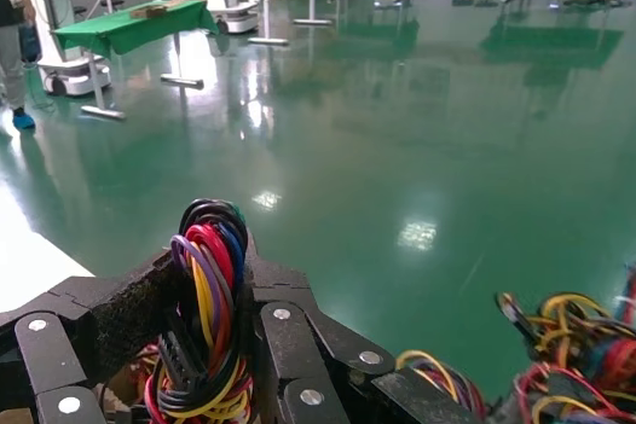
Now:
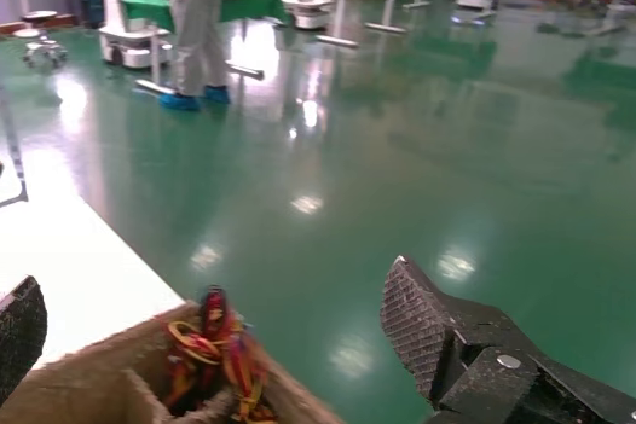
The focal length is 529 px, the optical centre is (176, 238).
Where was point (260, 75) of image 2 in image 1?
[199, 84]
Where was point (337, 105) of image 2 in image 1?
[279, 102]
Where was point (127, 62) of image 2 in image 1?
[69, 90]
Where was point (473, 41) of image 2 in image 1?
[395, 22]
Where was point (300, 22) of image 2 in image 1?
[231, 27]
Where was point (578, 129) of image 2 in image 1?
[501, 93]
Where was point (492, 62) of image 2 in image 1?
[416, 39]
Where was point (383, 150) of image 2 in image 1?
[326, 139]
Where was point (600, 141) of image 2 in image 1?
[521, 101]
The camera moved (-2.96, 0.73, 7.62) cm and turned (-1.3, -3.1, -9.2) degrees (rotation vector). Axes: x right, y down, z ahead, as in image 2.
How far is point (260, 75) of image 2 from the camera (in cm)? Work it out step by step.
In image 1: (199, 84)
Lens distortion: small
Without the rotation = (199, 84) rotated by (1.3, 3.1, 9.2) degrees = (254, 78)
Shift in x = 254 - 260 = -6 px, too small to triangulate
Estimated depth ≈ 435.9 cm
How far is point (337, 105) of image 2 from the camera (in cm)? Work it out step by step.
In image 1: (279, 102)
Lens distortion: small
Without the rotation = (279, 102) rotated by (1.3, 3.1, 9.2) degrees = (332, 108)
Shift in x = 332 - 337 = -5 px, too small to triangulate
Estimated depth ≈ 367.0 cm
